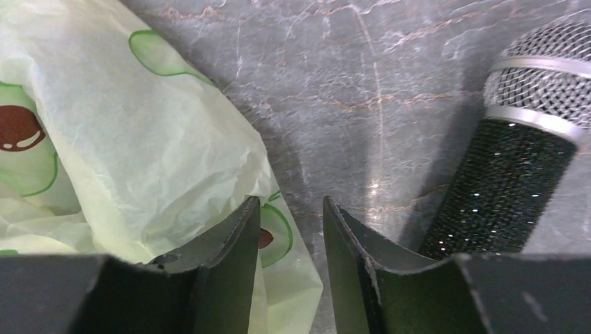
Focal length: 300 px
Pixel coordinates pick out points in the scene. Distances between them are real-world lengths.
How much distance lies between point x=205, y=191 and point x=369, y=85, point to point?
Roughly 0.106 metres.

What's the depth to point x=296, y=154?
Roughly 0.178 metres.

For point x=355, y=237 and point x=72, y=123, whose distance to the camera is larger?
Point x=72, y=123.

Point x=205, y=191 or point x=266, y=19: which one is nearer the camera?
Point x=205, y=191.

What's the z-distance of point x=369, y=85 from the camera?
Roughly 0.170 metres.

